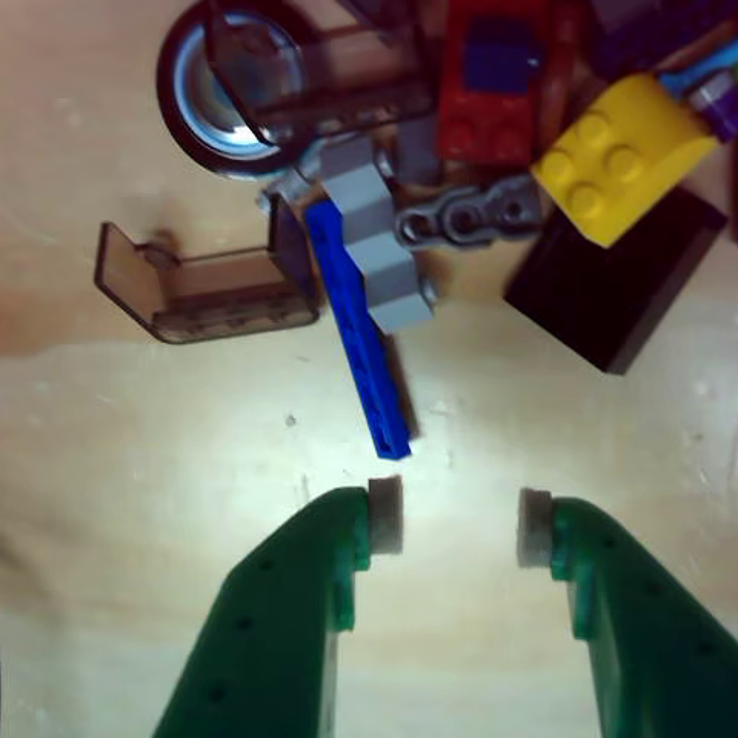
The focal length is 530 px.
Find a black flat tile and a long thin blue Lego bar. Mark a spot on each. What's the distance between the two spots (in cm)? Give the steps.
Black flat tile: at (615, 275), depth ≈ 14.0 cm
Long thin blue Lego bar: at (360, 346), depth ≈ 15.0 cm
Difference in the image plane ≈ 7.0 cm
Depth difference = 15.0 - 14.0 = 1.0 cm
Straight-line distance = √(difference in the image plane² + depth difference²) = √(7.0² + 1.0²) = 7.1 cm
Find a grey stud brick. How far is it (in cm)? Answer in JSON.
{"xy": [375, 246], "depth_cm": 14.1}
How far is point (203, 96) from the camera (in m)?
0.14
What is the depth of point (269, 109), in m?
0.13
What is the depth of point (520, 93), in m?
0.12
